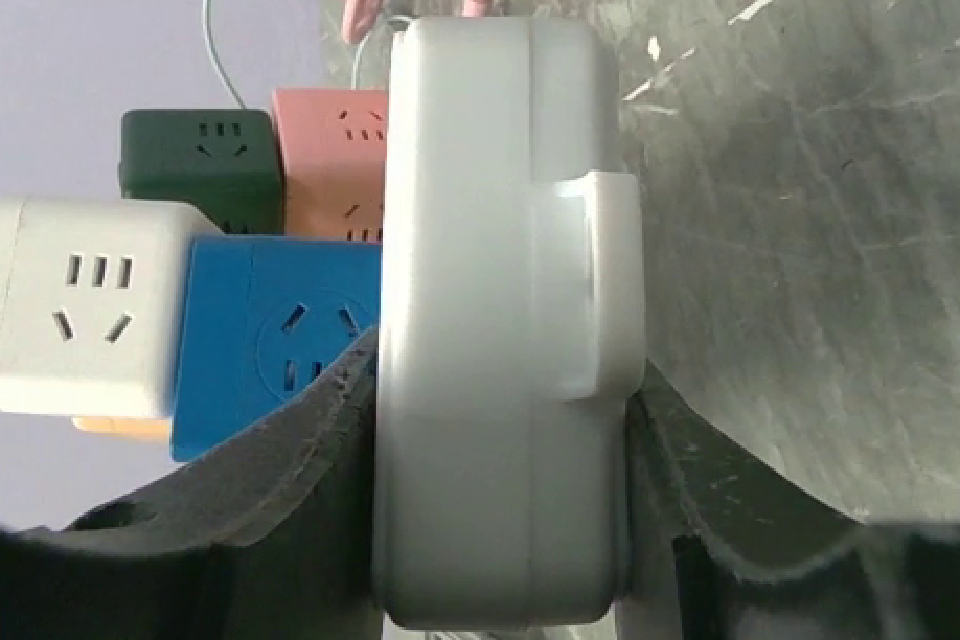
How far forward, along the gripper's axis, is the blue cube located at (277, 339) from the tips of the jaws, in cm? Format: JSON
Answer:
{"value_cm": 4.2}
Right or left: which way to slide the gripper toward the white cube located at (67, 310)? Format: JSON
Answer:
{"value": "left"}
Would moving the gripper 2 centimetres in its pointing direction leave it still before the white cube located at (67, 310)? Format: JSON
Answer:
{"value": true}
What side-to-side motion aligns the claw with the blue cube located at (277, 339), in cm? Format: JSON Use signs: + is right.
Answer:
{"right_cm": -6.2}
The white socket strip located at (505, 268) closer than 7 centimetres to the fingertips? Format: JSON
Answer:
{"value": true}
